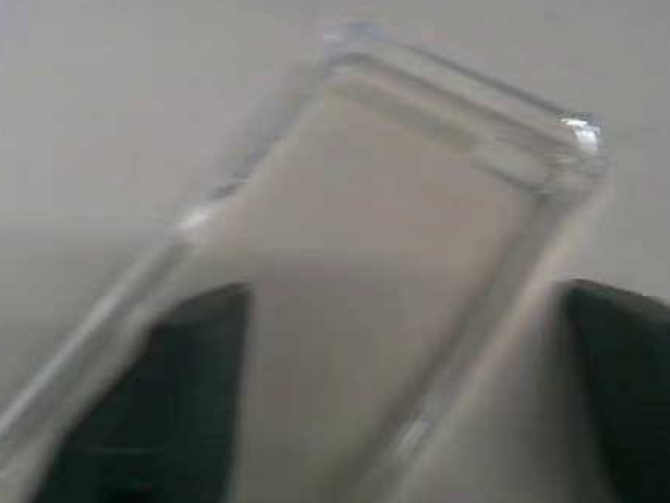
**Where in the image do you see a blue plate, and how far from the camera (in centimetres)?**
not in view

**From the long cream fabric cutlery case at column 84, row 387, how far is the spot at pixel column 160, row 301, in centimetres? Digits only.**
not in view

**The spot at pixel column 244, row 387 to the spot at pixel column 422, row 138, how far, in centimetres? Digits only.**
5.6

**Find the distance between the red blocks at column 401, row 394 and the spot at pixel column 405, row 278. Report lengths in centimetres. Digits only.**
not found

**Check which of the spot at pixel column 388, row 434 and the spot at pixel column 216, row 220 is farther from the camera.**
spot at pixel column 216, row 220

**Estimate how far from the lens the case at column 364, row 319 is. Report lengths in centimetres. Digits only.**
10.1

